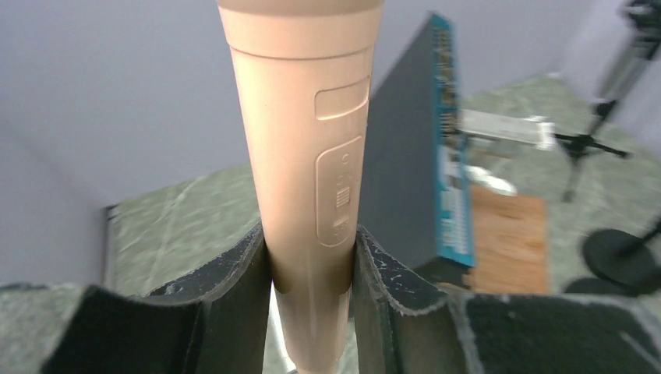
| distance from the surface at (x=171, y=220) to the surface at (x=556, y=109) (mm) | 912 |
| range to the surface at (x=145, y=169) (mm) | 709 |
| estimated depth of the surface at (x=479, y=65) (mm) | 796 |
